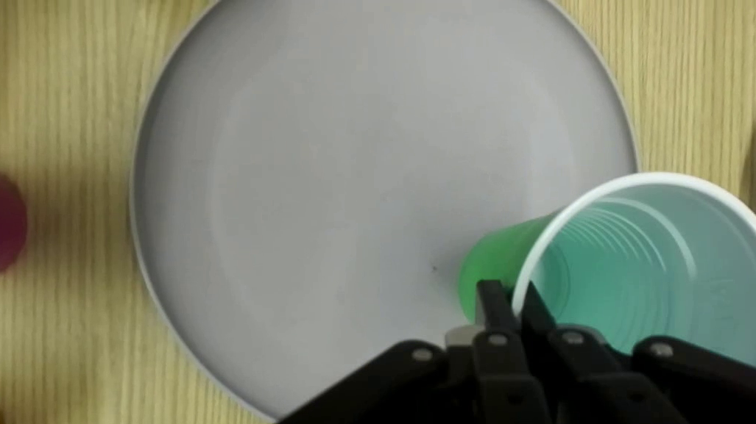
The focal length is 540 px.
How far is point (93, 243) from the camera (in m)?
0.277
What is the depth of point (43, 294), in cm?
27.4
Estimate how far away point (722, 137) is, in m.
0.318
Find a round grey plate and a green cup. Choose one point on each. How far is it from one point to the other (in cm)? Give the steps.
Round grey plate: at (372, 127), depth ≈ 29.1 cm
Green cup: at (650, 261), depth ≈ 20.6 cm
Gap across the image ≈ 13.3 cm
Depth gap = 29.1 - 20.6 = 8.5 cm
Straight-line distance = √(gap across the image² + depth gap²) = √(13.3² + 8.5²) = 15.8 cm
